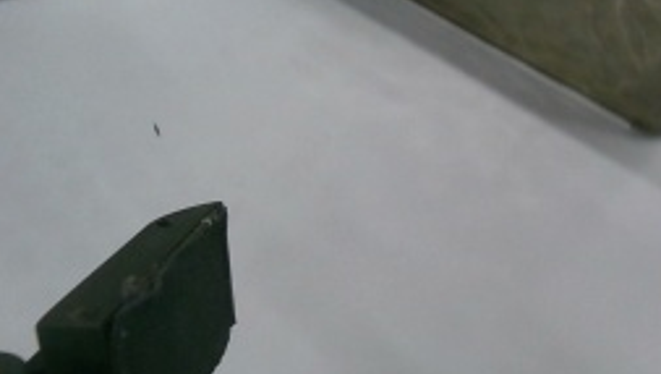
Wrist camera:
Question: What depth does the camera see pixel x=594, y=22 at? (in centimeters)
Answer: It's roughly 19.5 cm from the lens.

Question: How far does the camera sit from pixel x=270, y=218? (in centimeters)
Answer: The camera is 21.1 cm from pixel x=270, y=218.

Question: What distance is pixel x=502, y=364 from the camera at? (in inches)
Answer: It's roughly 6.7 in from the lens.

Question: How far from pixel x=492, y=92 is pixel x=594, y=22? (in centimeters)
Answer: I'd say 5.0 cm.

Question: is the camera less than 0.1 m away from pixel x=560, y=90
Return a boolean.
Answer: false

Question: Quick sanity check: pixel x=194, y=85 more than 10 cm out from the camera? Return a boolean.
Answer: true

